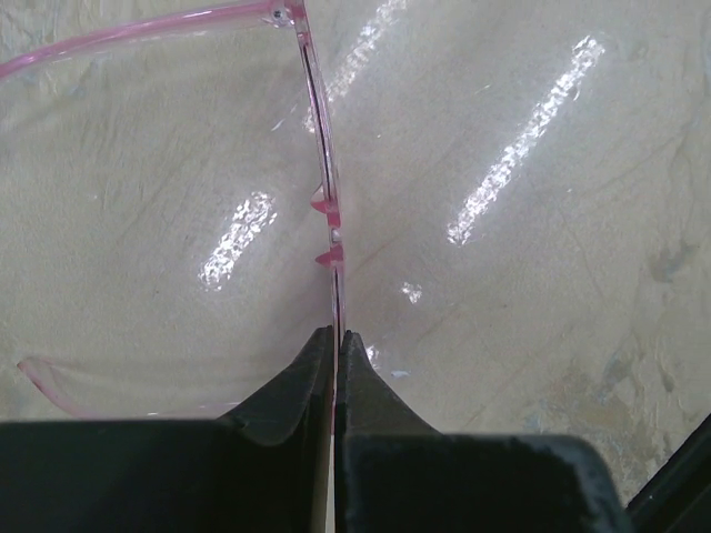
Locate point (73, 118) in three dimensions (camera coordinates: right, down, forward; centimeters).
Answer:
(-12.1, -6.4, 17.9)

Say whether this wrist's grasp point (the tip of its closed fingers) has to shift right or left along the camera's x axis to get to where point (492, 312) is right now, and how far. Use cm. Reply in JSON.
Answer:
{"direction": "right", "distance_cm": 6.9}

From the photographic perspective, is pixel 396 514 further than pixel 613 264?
No

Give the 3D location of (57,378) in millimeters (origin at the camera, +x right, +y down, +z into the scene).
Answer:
(-144, 51, 202)

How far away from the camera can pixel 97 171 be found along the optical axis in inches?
7.24

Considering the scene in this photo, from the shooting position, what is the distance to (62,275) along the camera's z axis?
0.19 m

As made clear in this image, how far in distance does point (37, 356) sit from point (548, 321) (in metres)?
0.24

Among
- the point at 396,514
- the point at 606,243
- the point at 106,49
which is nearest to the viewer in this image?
the point at 396,514

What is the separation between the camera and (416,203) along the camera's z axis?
0.19m

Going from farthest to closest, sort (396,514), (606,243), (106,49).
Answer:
(606,243) > (106,49) > (396,514)

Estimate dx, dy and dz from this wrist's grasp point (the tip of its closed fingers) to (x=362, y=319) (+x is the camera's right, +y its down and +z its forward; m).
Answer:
(0.008, -0.002, 0.052)

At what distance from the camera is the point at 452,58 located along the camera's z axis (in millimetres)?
179

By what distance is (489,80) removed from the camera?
0.18 meters

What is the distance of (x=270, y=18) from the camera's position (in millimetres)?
174

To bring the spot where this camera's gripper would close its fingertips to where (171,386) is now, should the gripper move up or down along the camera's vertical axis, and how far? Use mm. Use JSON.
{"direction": "down", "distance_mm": 31}

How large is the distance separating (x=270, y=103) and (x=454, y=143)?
0.262 feet

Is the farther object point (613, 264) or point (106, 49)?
point (613, 264)

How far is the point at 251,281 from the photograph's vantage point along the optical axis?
0.20 m

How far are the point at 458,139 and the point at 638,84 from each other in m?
0.08

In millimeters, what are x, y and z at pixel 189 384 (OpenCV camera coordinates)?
(-82, 54, 204)

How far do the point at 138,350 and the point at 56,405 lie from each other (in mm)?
50

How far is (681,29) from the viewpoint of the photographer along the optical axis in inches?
7.03

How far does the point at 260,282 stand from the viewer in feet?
0.64

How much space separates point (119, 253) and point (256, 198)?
66 mm

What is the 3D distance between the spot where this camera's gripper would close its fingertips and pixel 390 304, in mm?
55

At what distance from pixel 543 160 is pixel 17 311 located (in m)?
0.25
